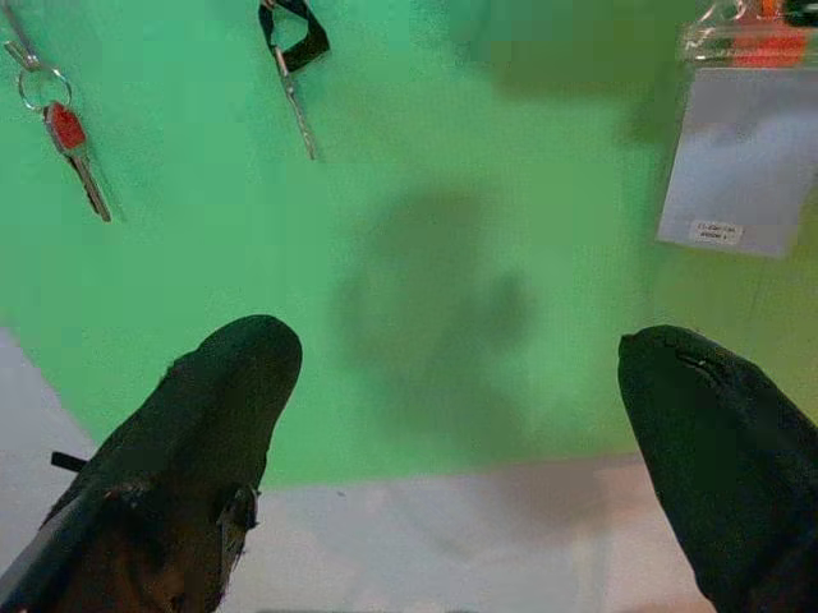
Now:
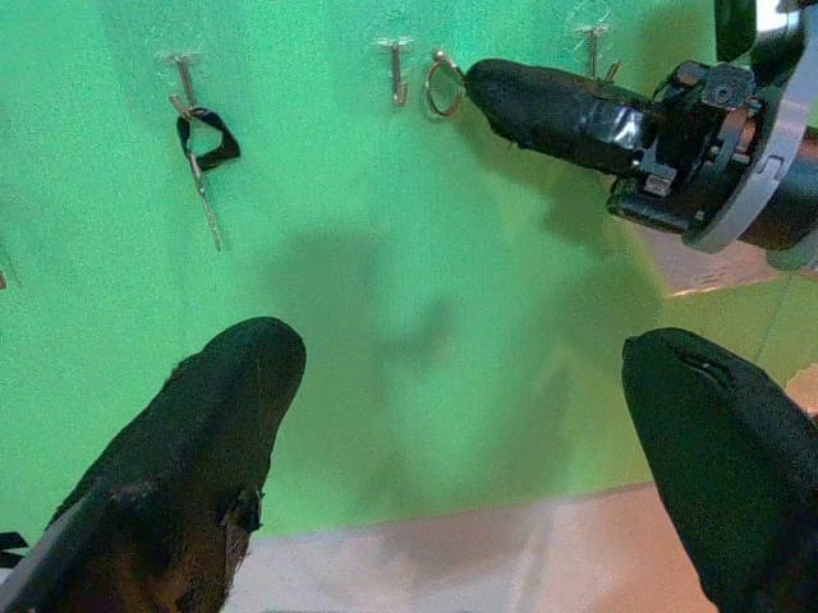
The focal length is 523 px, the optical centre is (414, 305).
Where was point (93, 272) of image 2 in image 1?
[186, 195]
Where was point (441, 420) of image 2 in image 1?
[559, 362]
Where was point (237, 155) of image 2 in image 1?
[326, 48]
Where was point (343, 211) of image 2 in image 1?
[448, 111]
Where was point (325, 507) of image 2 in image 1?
[430, 453]
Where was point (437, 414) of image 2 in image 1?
[555, 354]
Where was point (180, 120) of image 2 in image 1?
[262, 9]
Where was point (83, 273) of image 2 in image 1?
[177, 197]
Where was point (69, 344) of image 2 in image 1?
[169, 273]
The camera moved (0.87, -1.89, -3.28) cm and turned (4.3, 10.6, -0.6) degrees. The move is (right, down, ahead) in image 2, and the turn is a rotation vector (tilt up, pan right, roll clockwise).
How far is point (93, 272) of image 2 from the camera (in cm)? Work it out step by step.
Same point in image 1: (186, 195)
Lens distortion: small
Corrected for the turn = (186, 195) rotated by (-4.3, -10.6, 0.6) degrees = (65, 223)
Shift in y = 223 - 272 = -49 px
Pixels from centre = 223 - 305 = -82 px
Depth = (focal length × move down - pixels from centre × move ahead) / shift = (523 × (-1.89) - (-82) × (-3.28)) / (-49) = (-988.47 - 268.96) / (-49) = -1257.43 / (-49) = 25.7 cm
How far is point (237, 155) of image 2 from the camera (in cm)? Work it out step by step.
Same point in image 1: (326, 48)
Lens distortion: small
Corrected for the turn = (326, 48) rotated by (-4.3, -10.6, 0.6) degrees = (230, 83)
Shift in y = 83 - 155 = -72 px
Pixels from centre = 83 - 305 = -222 px
Depth = (focal length × move down - pixels from centre × move ahead) / shift = (523 × (-1.89) - (-222) × (-3.28)) / (-72) = (-988.47 - 728.16) / (-72) = -1716.63 / (-72) = 23.8 cm
